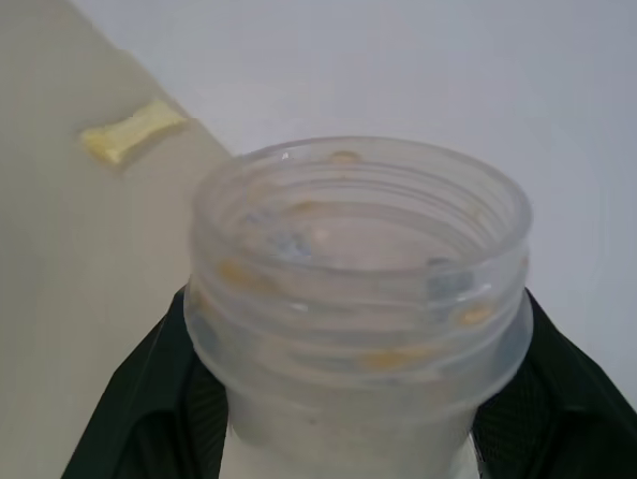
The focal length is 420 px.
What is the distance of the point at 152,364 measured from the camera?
6.4cm

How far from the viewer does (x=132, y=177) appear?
444 millimetres

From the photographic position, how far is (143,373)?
0.063 metres

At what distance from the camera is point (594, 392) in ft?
0.211

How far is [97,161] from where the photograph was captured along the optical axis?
422 mm

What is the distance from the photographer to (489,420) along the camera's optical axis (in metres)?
0.073

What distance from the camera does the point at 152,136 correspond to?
53.1 cm

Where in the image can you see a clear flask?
(360,292)

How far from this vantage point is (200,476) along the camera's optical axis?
6.8 cm

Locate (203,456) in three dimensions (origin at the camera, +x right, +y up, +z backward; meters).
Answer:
(-0.019, -0.035, -0.068)

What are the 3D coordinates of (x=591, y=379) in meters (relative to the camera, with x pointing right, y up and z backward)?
(0.042, -0.021, -0.066)

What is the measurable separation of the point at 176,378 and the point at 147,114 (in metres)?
0.555
